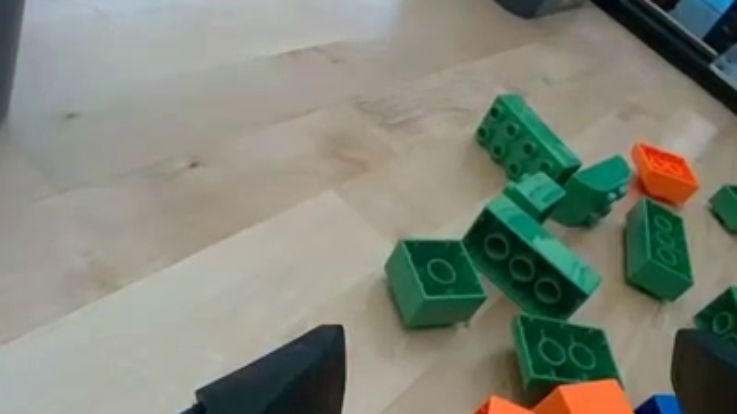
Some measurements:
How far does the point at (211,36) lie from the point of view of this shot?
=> 35.7 centimetres
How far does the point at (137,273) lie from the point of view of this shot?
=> 23.1 centimetres
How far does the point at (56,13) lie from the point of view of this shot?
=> 32.0 centimetres
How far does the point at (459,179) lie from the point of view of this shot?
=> 35.0 centimetres
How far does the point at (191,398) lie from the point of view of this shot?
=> 20.4 centimetres
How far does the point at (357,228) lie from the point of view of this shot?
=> 28.9 centimetres
